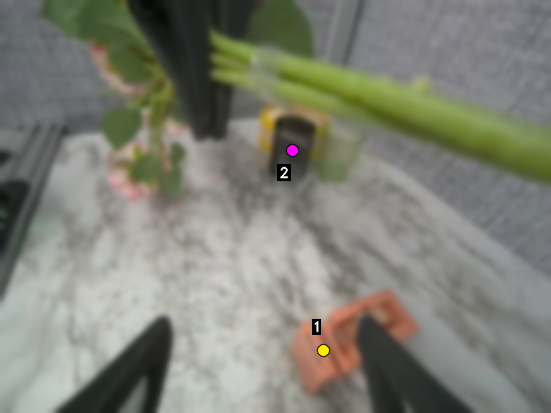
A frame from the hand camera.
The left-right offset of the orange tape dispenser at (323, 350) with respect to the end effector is 4.9 centimetres to the right.
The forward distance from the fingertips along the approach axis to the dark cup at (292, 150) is 36.7 centimetres.
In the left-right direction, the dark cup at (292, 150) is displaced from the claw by 4.6 centimetres to the right.
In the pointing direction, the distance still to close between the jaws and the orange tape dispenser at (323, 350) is 6.7 centimetres.
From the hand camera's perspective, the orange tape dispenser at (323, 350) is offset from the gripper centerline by 11.6 centimetres down.
